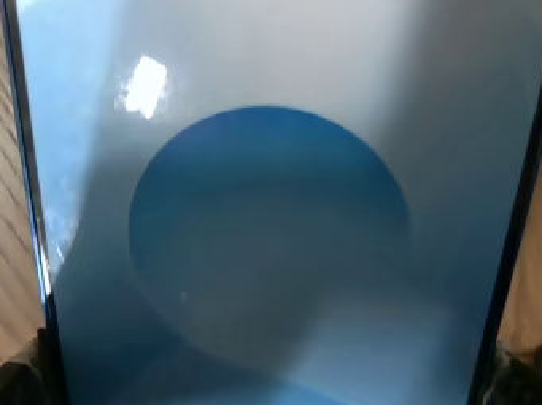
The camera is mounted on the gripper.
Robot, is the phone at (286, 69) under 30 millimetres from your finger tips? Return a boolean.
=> False
